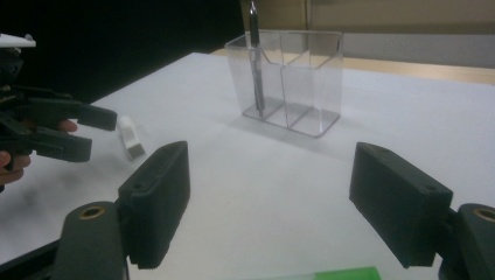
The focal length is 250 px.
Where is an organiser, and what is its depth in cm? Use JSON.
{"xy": [292, 82], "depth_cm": 27.2}
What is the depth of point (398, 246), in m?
0.075
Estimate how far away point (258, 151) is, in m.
0.298
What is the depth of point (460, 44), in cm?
130.7
